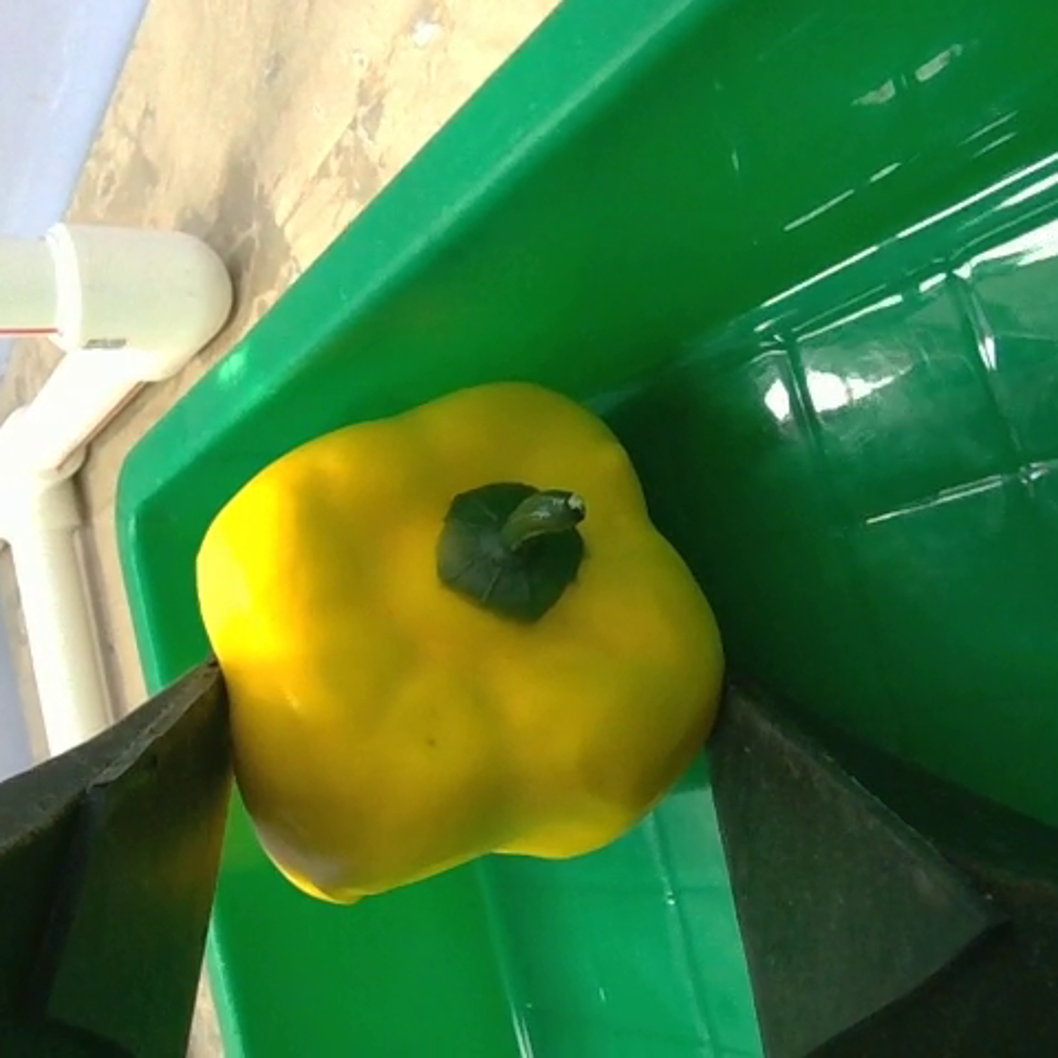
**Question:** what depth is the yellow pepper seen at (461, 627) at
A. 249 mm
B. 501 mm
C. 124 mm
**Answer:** C

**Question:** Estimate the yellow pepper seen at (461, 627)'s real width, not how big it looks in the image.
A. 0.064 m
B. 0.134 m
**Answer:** A

